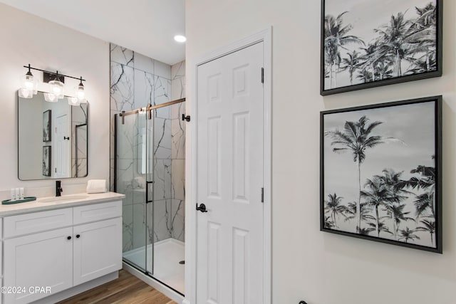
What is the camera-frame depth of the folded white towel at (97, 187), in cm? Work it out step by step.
Edges: (86, 186), (106, 186)
Actual size across the line of sight ≈ 24.0 cm
Size in the image = 106 - 86 = 20 px
Focal length ≈ 230 px
Distance from the camera = focal length * actual size / size in the image = 230 * 24.0 / 20 = 276.0 cm
